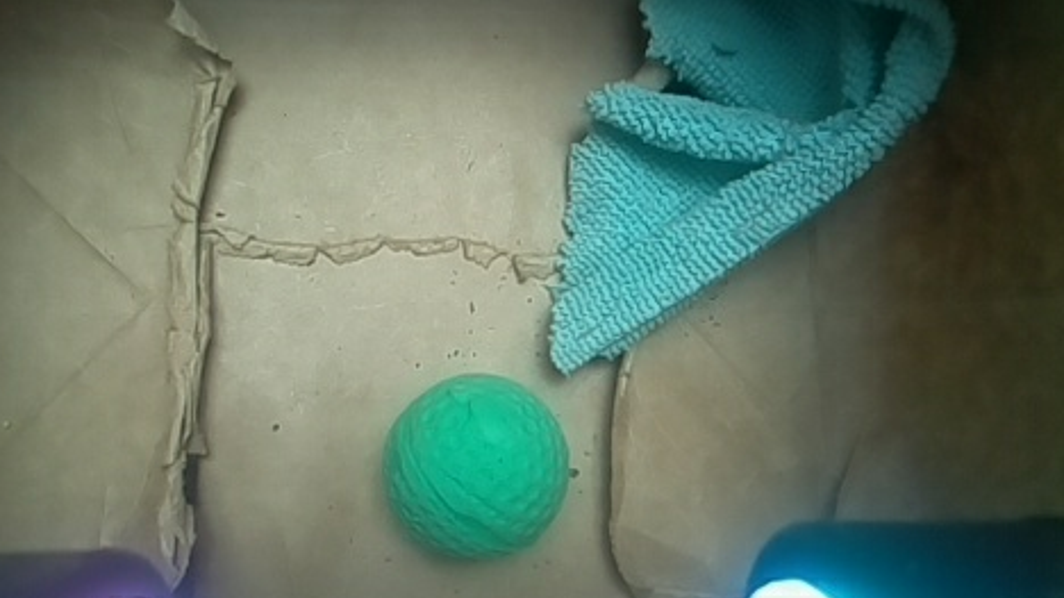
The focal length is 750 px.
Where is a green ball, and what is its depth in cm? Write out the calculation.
Position in the image: (474, 467)
Edges: (387, 485), (568, 449)
Size in the image = √((568 - 387)² + (485 - 449)²) = 185 px
Real size ≈ 4.1 cm
Depth = focal length × real size / size in the image = 750 × 4.1 / 185 = 16.6 cm
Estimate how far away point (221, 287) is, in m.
0.187
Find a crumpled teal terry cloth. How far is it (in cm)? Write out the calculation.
Position in the image: (746, 119)
Edges: (586, 104), (851, 186)
Size in the image = √((851 - 586)² + (186 - 104)²) = 277 px
Real size ≈ 6.1 cm
Depth = focal length × real size / size in the image = 750 × 6.1 / 277 = 16.5 cm
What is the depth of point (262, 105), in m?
0.190
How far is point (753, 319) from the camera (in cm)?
19.7
